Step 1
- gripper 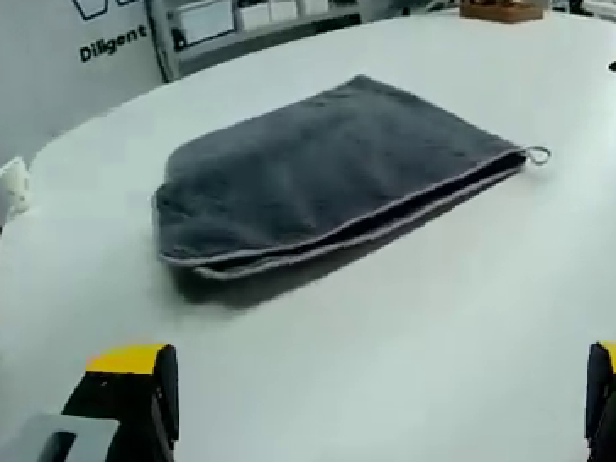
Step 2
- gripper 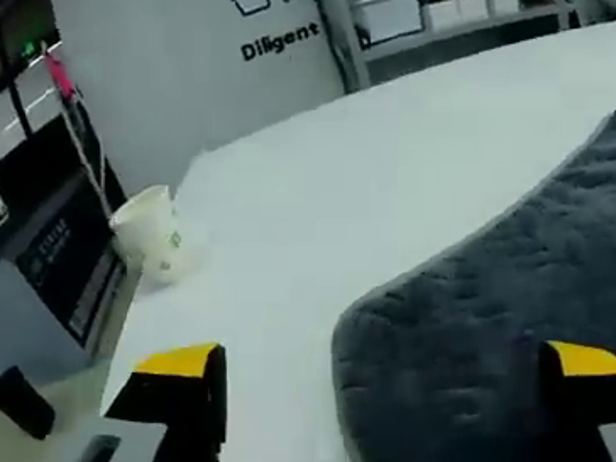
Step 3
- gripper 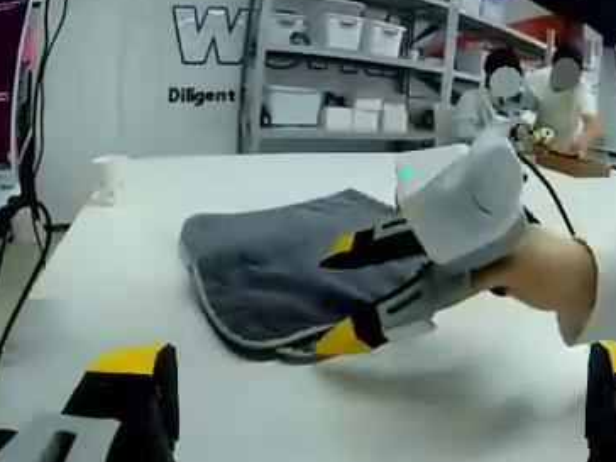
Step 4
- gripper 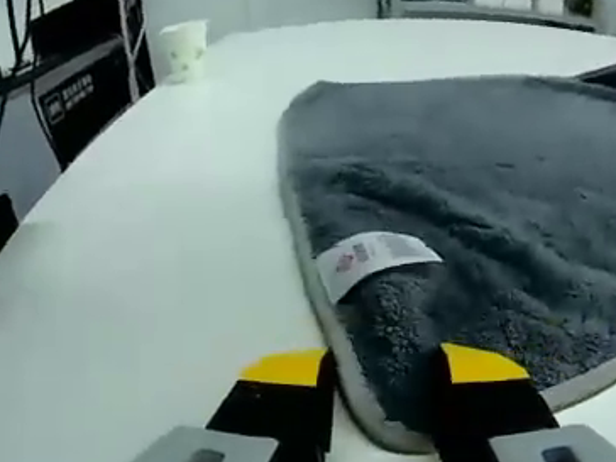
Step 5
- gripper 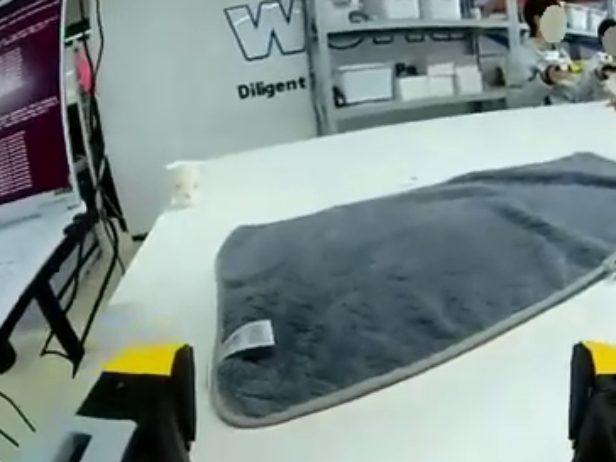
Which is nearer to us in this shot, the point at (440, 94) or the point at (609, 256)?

point at (609, 256)

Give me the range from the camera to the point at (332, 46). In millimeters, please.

2550

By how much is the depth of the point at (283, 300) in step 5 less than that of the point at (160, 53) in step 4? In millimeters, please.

1839

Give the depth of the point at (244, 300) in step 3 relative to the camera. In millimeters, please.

349

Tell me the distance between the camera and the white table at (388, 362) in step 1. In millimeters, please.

209

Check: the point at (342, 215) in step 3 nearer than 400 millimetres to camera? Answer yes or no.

no

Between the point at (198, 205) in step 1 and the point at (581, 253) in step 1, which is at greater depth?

point at (198, 205) in step 1

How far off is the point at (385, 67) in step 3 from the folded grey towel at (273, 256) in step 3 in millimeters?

3008

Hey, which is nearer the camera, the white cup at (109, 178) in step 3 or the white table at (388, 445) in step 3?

white table

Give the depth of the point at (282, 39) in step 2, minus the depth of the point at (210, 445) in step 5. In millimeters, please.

1914

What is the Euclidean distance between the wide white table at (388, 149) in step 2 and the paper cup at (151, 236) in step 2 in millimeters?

294

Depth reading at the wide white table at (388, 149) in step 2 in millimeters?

430

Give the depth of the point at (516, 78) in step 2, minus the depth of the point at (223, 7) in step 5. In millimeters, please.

-1817

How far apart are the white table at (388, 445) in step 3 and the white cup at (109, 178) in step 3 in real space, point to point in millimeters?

617

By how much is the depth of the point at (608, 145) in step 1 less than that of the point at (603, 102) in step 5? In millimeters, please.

881

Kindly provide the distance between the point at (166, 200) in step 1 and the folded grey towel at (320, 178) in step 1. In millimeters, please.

165

